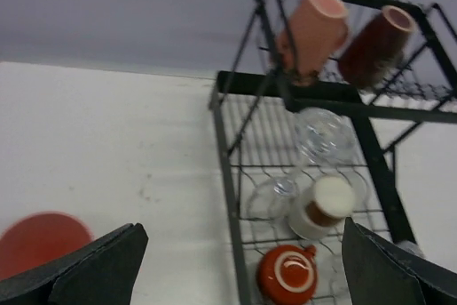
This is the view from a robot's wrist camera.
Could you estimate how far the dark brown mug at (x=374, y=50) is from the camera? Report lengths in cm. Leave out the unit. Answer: 41.1
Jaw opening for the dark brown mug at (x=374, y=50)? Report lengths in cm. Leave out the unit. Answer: 5.9
